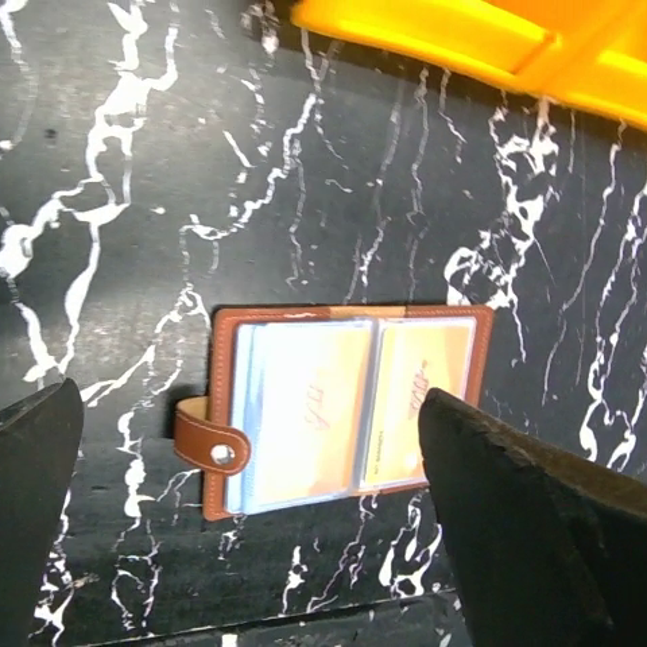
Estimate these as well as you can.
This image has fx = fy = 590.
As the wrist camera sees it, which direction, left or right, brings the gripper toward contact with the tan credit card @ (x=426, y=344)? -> right
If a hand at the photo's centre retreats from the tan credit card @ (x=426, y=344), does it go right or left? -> left
